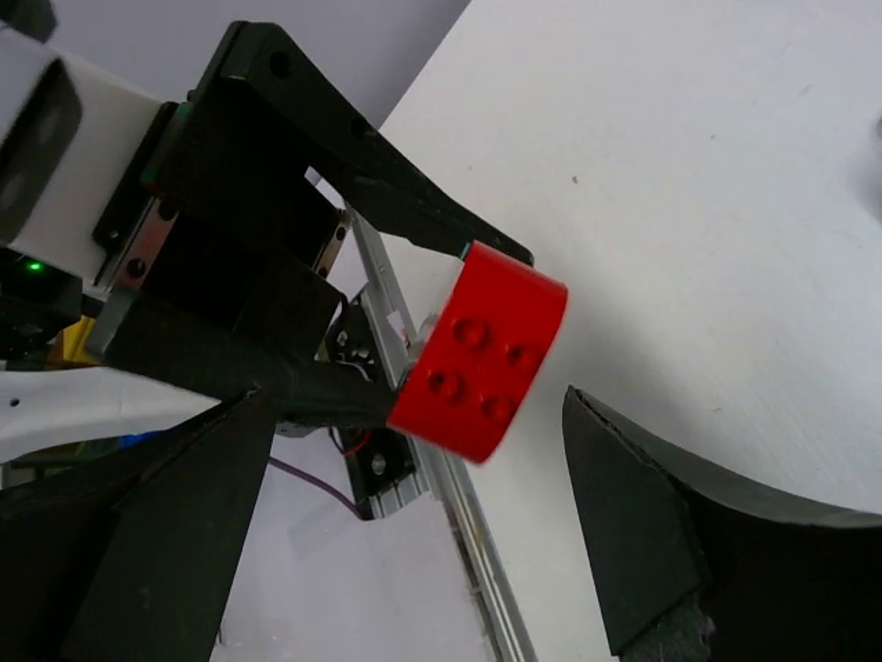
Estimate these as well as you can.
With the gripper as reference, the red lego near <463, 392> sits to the right.
